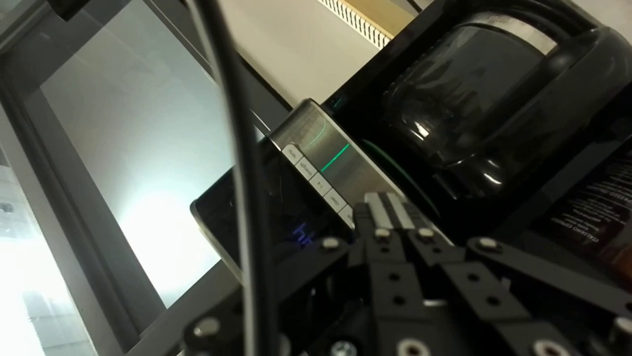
[request] Estimate how far from the lens the point at x=393, y=302 is. I need it in cm.
[reply] 8.8 cm
[request] Estimate how far from the lens the point at x=359, y=333 is. I need it in cm.
[reply] 8.7 cm
[request] Estimate how far from the lens the point at x=591, y=15 is. I need it in cm.
[reply] 25.7 cm
[request] Estimate how far from the lens the point at x=168, y=26 is. I need it in cm.
[reply] 78.9 cm
[request] Estimate how far from the lens the point at x=78, y=77 is. I need it in cm.
[reply] 104.0 cm
[request] Estimate how far from the lens the point at x=376, y=26 is. I need it in cm.
[reply] 60.6 cm
